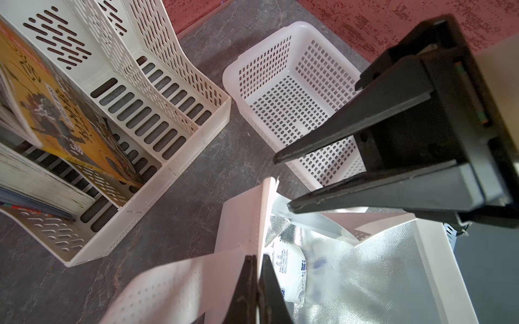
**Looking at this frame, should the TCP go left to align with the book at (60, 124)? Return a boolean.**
True

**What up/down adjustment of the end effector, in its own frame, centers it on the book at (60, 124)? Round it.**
0.04 m up.

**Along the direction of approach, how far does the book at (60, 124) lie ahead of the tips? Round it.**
0.11 m.

